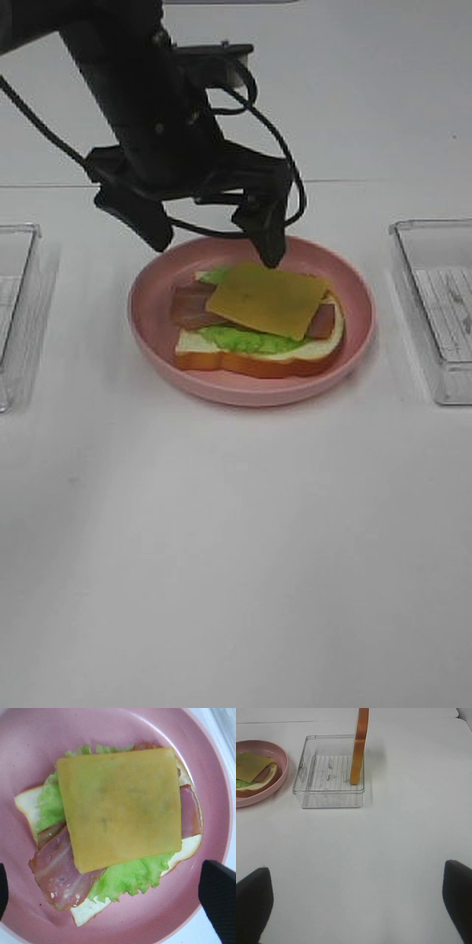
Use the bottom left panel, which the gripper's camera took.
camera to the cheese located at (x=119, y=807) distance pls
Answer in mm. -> 175
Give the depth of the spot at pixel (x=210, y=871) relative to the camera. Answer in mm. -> 114
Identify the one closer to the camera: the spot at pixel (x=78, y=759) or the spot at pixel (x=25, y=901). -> spot at pixel (x=78, y=759)
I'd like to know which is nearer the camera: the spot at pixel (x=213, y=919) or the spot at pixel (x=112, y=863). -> spot at pixel (x=213, y=919)
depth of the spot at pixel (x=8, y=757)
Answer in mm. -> 171
